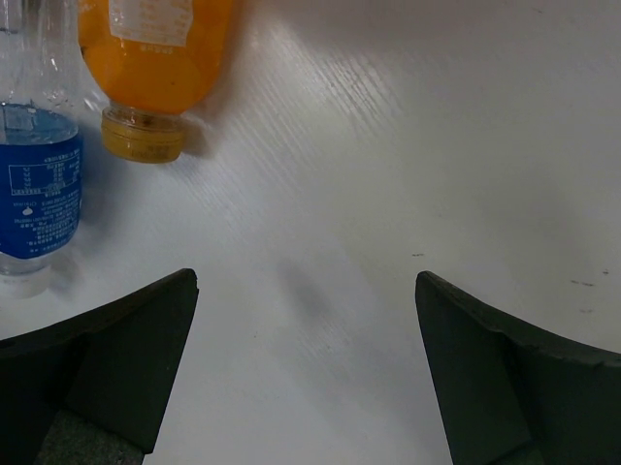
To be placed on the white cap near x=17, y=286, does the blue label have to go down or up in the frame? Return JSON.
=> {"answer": "down"}
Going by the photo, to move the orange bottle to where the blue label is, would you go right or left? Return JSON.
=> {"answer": "left"}
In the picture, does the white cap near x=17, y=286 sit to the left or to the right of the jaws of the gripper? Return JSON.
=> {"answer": "left"}
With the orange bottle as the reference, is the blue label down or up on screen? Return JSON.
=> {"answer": "down"}
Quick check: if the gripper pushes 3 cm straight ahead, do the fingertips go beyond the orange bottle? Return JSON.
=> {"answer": false}
